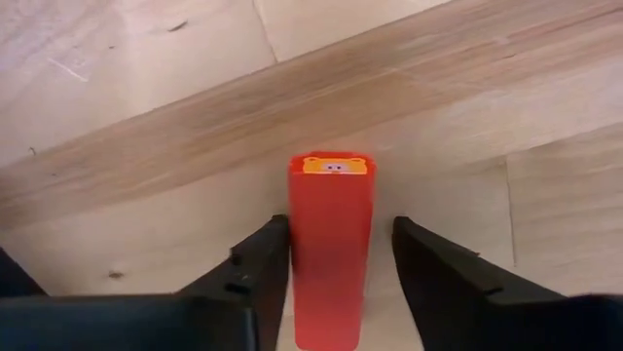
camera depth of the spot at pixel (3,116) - 0.092 metres.
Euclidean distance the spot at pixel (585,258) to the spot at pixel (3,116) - 0.197 metres.
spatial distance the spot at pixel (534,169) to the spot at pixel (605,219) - 0.036 metres.
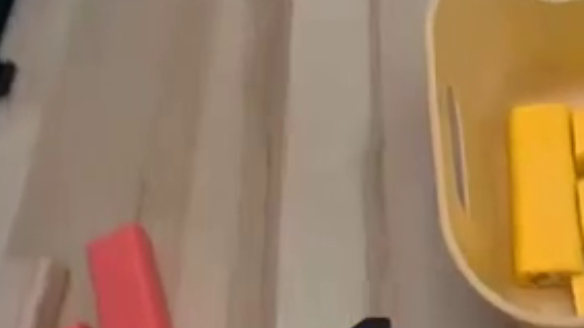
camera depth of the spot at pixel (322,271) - 0.274 metres.
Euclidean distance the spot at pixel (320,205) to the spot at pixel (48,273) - 0.124 metres.
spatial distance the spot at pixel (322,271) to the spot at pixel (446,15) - 0.114 metres.
